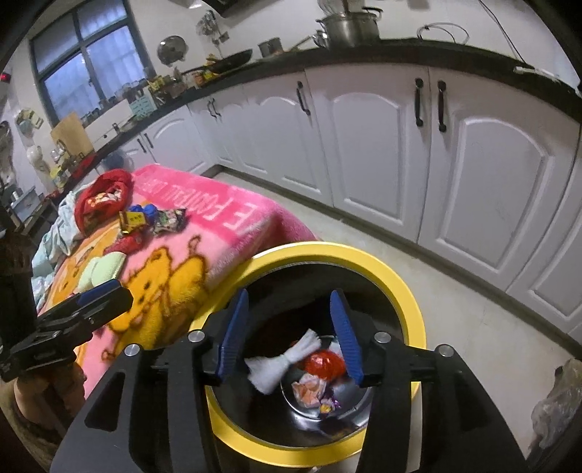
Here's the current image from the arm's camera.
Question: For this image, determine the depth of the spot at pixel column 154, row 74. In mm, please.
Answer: About 1364 millimeters.

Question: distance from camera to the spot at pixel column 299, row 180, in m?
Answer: About 1.033 meters.

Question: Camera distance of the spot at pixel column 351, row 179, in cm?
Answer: About 76.4 centimeters.

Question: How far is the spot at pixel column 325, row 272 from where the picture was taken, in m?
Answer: About 0.299 meters.

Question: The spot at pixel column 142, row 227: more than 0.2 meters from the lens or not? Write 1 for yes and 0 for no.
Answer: 1

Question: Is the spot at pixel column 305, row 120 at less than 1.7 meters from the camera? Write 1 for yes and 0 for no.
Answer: 1

